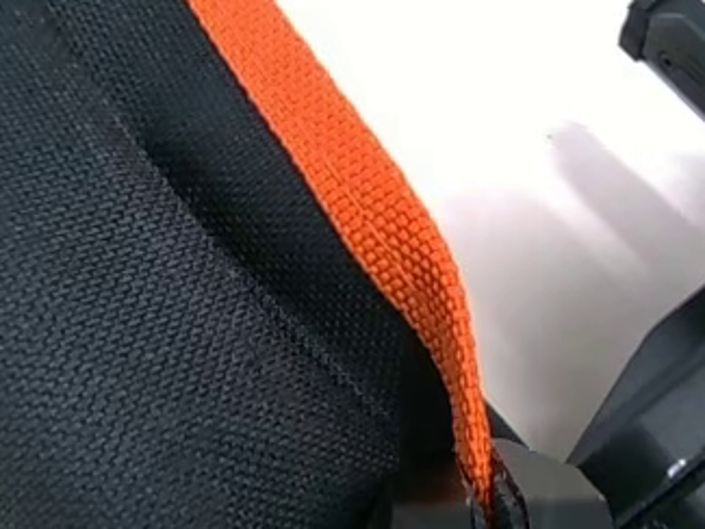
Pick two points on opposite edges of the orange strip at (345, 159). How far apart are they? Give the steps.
Physical size ≈ 1.0 cm
Edge pixels: (307, 182), (378, 140)
Size in the image = √((378 − 307)² + (182 − 140)²) = 82 px
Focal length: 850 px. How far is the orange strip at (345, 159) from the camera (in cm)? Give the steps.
Depth = focal length × physical size / size in the image = 850 × 1.0 / 82 = 10.4 cm
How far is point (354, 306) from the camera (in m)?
0.104
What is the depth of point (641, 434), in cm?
10.7
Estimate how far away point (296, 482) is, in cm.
9.3
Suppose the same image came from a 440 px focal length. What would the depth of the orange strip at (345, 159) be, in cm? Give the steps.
Depth = focal length × physical size / size in the image = 440 × 1.0 / 82 = 5.4 cm
